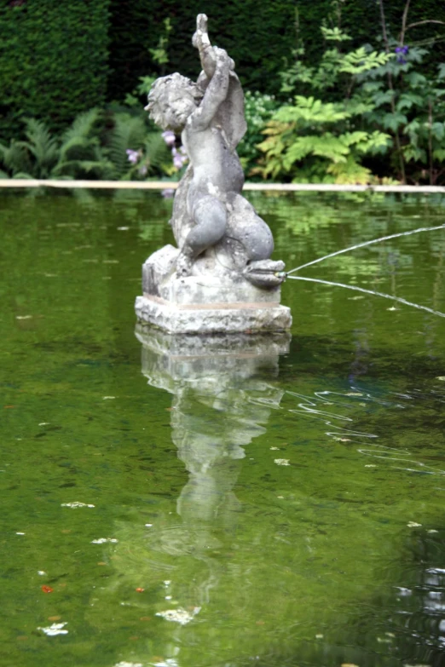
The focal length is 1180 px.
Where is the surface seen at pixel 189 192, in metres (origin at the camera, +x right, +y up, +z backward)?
(-0.21, 0.90, -7.52)

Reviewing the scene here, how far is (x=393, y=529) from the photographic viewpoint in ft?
13.7

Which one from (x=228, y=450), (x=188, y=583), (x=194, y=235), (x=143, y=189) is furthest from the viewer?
(x=143, y=189)

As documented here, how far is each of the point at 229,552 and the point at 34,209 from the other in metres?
10.1

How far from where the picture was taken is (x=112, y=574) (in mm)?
3775

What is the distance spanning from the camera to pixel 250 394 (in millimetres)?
5980

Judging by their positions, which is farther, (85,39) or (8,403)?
(85,39)

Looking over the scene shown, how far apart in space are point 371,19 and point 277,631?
15726 millimetres

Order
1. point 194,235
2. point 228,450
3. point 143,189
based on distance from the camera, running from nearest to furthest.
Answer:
point 228,450 → point 194,235 → point 143,189

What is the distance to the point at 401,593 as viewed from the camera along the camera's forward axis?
144 inches

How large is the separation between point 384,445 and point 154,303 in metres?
2.78

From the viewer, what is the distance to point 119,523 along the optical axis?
421 cm

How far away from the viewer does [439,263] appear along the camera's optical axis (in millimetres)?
9938

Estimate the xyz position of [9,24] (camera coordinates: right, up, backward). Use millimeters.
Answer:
(-3066, 4461, -17078)

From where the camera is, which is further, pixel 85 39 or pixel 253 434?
pixel 85 39

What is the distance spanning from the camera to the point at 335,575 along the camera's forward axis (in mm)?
3779

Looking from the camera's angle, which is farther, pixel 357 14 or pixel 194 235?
pixel 357 14

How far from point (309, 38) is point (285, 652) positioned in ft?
51.6

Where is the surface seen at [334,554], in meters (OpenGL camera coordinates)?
(0.37, -0.74, -3.94)

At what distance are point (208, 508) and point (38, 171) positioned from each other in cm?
1368

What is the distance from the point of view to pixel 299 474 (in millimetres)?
4742

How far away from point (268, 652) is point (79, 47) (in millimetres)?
15214

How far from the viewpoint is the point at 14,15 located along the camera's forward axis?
17125mm
